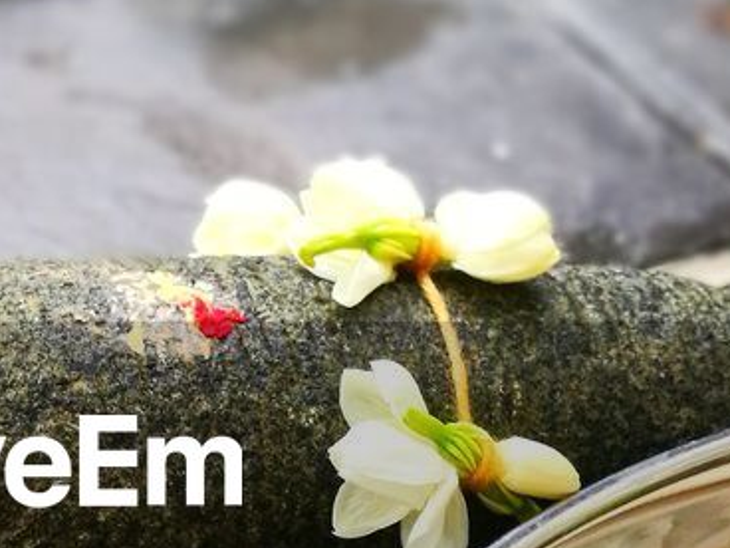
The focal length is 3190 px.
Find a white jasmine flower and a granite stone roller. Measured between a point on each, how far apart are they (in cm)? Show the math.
White jasmine flower: at (377, 227), depth: about 63.4 cm
Granite stone roller: at (147, 370), depth: about 61.4 cm
Offset across the image: about 5.5 cm
Depth offset = 63.4 - 61.4 = 2.0 cm
Straight-line distance = sqrt(offset across the image^2 + depth offset^2) = sqrt(5.5^2 + 2.0^2) = 5.9 cm
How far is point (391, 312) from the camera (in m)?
0.631
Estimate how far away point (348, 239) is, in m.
0.634
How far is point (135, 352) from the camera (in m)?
0.615
